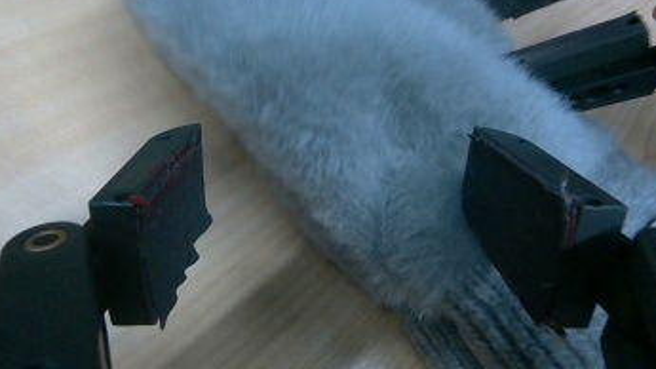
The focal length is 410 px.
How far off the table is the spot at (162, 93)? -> About 0.0 centimeters
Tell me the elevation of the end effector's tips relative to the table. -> About 4.2 centimeters
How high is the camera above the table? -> About 14.3 centimeters
